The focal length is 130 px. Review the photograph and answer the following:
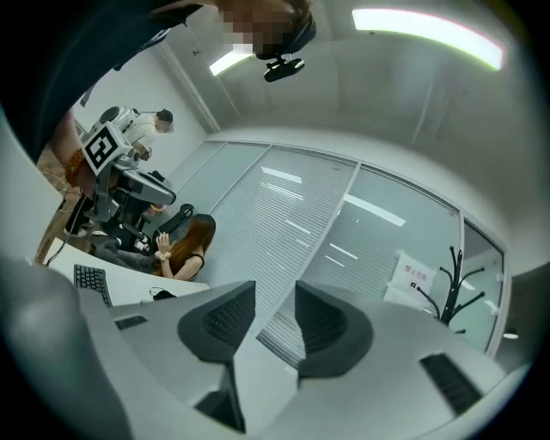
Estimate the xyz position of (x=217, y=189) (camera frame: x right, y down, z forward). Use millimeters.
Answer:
(-653, -323, 1361)

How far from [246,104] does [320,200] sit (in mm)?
2605

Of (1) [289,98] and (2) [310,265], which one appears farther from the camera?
(1) [289,98]

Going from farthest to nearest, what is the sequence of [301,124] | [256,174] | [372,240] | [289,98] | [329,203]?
[289,98], [301,124], [256,174], [329,203], [372,240]

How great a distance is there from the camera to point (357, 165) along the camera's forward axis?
0.968 m

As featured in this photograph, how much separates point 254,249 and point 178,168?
245.6cm

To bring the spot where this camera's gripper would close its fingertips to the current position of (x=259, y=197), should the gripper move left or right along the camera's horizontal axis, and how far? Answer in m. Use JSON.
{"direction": "left", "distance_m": 0.137}

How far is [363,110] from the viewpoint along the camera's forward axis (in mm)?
1272

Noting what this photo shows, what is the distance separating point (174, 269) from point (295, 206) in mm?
1017

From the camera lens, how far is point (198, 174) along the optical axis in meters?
1.663

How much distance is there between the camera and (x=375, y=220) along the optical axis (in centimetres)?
75.4

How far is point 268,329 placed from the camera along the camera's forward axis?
2.212 ft

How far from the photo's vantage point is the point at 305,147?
122.2 cm

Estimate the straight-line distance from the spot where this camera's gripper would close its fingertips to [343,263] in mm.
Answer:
774

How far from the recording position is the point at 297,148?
4.105ft

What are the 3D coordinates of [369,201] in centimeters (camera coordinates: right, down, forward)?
(66.8, -12.1, 81.6)

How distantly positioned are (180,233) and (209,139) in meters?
1.983

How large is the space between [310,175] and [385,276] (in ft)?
3.023

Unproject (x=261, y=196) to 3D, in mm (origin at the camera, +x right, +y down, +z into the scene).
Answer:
(-129, -194, 1129)

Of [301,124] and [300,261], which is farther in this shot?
[301,124]

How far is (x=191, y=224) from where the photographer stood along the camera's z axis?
0.859 meters

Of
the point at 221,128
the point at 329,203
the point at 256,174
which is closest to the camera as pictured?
the point at 329,203

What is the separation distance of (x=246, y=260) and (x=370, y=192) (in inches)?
41.68

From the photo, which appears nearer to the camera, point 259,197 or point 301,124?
point 259,197

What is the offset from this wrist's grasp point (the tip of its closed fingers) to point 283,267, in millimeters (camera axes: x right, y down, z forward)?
(52, 272, 717)

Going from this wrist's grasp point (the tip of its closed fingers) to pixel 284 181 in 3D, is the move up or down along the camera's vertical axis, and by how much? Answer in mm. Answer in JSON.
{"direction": "up", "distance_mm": 377}

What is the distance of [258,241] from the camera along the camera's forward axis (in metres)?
0.955
